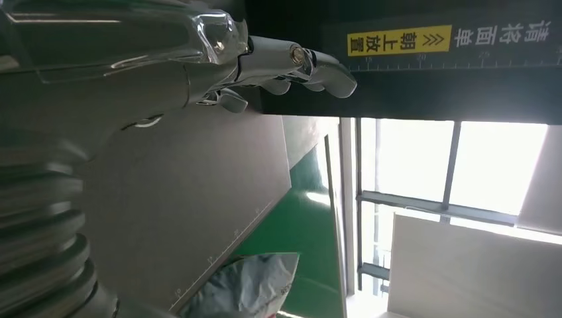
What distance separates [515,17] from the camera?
0.218m

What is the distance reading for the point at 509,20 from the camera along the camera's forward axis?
0.220m

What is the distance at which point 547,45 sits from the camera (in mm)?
217

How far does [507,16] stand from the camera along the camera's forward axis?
220mm
